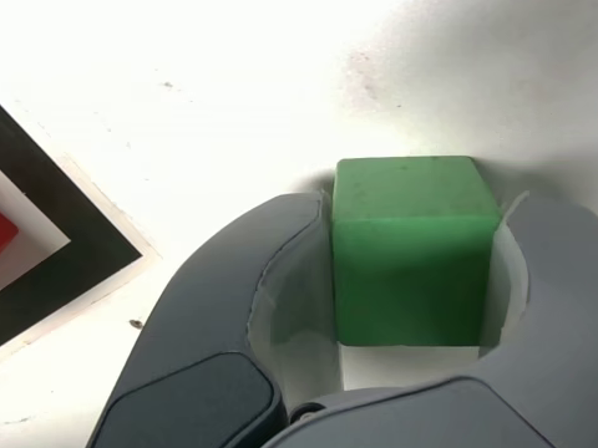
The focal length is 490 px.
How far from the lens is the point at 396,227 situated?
108mm

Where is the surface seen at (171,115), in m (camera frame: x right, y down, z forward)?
(-0.038, -0.033, 0.150)

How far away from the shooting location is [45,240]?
177 mm

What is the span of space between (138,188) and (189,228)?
0.068ft

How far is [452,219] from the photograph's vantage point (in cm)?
10.6

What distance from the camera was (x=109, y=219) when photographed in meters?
0.170

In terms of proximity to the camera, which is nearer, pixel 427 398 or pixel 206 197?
pixel 427 398

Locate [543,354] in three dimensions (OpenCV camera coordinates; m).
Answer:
(0.033, 0.018, 0.063)

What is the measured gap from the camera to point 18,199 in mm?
170

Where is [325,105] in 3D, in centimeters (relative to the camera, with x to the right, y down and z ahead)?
(0.8, -3.4, 14.2)

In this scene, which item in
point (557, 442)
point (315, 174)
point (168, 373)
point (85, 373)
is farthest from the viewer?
point (85, 373)

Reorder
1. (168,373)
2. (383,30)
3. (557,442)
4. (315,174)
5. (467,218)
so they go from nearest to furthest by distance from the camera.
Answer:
(557,442)
(168,373)
(467,218)
(383,30)
(315,174)

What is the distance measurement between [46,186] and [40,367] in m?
0.088

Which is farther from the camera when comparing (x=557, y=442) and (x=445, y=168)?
(x=445, y=168)

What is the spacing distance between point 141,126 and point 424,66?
86 millimetres

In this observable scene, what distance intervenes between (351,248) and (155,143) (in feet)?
0.254

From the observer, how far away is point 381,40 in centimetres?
13.2

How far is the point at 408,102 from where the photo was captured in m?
0.139

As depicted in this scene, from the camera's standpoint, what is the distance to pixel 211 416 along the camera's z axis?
66 millimetres

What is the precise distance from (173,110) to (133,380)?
0.096m

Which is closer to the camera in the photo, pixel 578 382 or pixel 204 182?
pixel 578 382

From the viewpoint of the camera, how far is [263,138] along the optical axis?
0.149m

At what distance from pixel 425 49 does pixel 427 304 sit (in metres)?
0.069
